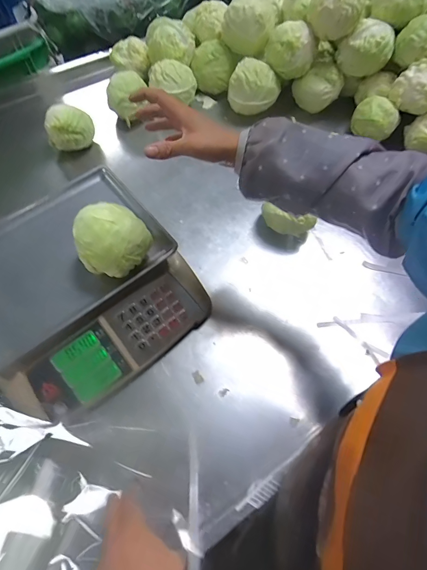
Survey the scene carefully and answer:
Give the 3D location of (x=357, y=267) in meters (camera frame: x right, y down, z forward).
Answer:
(0.289, -0.036, 0.665)

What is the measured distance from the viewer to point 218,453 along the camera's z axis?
525mm

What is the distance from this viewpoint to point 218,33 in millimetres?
836

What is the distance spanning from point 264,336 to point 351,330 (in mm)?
156

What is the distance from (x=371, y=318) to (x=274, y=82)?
0.610 metres

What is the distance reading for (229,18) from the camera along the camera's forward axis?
0.752m

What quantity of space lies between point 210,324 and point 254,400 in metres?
0.149

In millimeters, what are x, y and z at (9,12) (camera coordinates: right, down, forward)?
(-636, -846, 953)

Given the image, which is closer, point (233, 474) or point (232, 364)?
point (233, 474)

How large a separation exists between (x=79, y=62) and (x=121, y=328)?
855mm

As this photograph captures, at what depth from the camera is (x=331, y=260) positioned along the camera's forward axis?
68.9cm

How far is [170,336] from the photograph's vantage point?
1.826 ft

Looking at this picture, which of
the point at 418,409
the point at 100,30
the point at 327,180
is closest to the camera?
the point at 418,409

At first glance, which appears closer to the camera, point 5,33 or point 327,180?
point 327,180

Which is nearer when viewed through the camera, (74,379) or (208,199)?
(74,379)

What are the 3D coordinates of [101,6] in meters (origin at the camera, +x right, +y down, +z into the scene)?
(-0.491, -1.213, 1.347)

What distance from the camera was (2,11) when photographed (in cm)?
93.8

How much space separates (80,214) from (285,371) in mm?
420

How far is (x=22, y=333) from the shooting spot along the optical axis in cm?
47.3

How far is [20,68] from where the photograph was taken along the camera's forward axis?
1.055 m

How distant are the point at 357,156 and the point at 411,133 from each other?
1.713 ft

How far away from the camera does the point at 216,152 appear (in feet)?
1.254

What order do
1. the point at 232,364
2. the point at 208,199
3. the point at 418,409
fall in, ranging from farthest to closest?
the point at 208,199 → the point at 232,364 → the point at 418,409
